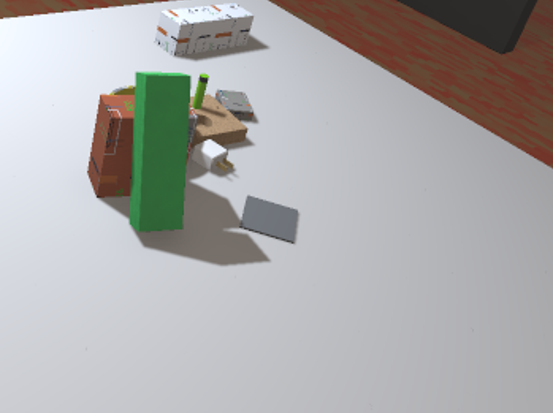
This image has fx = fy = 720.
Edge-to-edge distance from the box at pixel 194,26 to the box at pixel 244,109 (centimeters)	13 centimetres
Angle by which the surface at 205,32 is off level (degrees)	90°
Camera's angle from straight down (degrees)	56°
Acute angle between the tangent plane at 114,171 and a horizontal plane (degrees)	90°
